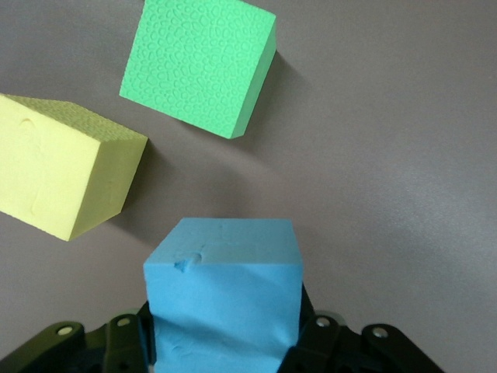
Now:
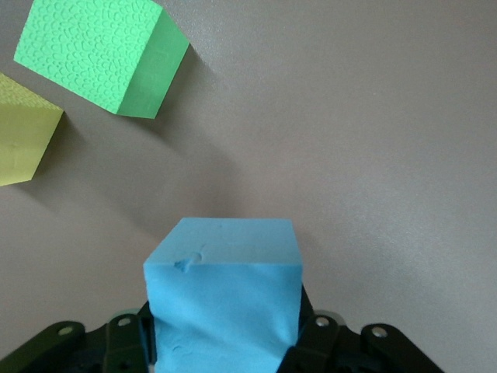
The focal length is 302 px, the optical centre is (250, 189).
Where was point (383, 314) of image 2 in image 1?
out of view
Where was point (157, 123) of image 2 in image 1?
[246, 140]
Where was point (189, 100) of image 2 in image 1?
[279, 111]
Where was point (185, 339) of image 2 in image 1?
moved
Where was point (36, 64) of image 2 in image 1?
[143, 96]
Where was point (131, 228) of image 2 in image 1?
hidden
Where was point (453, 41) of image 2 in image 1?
out of view
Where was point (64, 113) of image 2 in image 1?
[149, 140]
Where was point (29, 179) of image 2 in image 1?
[119, 212]
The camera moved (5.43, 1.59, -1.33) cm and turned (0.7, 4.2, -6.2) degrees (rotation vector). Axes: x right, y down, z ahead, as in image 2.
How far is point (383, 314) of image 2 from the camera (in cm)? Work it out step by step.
Match in image 1: out of view, so can't triangulate
Depth by eye ≈ 24.7 cm
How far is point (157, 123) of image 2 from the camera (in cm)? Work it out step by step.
Match in image 1: (246, 140)
Lens distortion: small
Corrected for the turn = (246, 140) rotated by (-0.7, -4.2, 6.2) degrees = (229, 142)
Disparity in x = 229 − 157 = 72 px
Pixels from centre = 229 − 250 = -21 px
Depth = (focal length × move right − pixels from centre × move ahead) / disparity = (302 × 5.43 − (-21) × (-1.33)) / 72 = (1639.86 − 27.93) / 72 = 1611.93 / 72 = 22.4 cm
